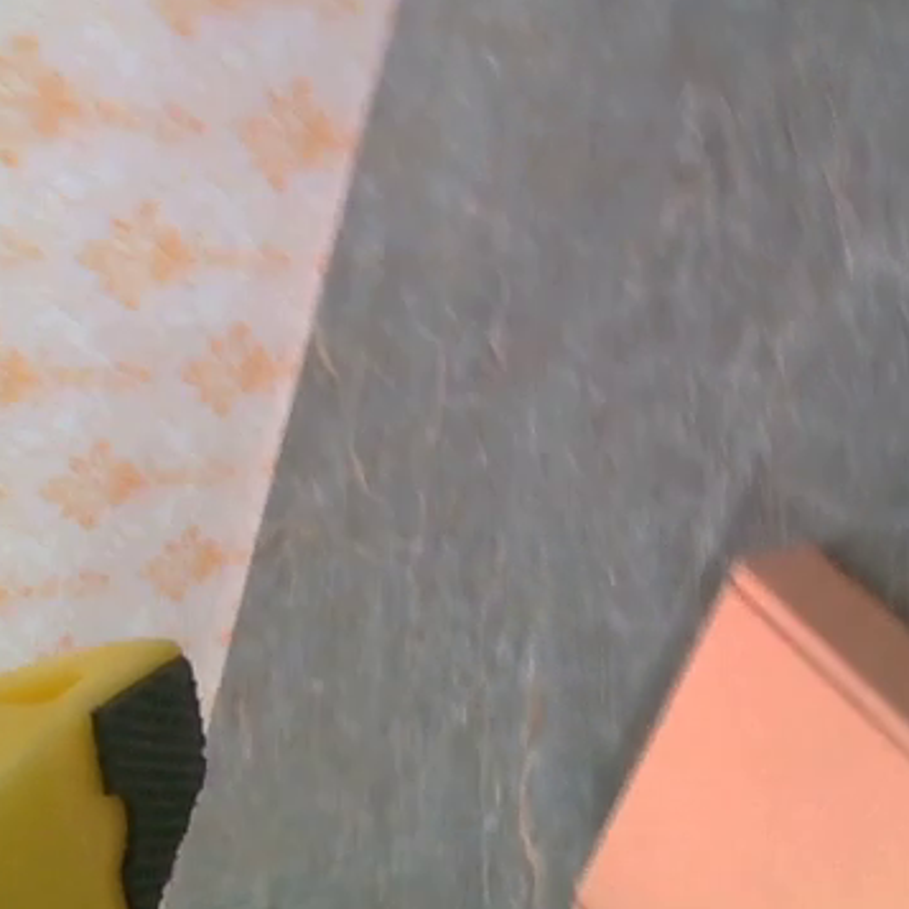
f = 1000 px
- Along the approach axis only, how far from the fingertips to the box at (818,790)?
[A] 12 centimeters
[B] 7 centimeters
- A
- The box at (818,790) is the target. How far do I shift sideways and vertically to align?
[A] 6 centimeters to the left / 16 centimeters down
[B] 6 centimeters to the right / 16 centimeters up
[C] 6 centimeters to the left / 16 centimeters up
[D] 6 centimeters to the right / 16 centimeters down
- D
